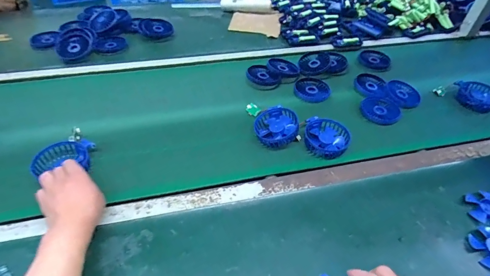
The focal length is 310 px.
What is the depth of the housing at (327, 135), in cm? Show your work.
Opposite edges: (304, 138), (351, 138)
Actual span ≈ 9.5 cm
Span in the image = 351 - 304 = 47 px
Depth = focal length * actual span / span in the image = 310 * 9.5 / 47 = 62.7 cm
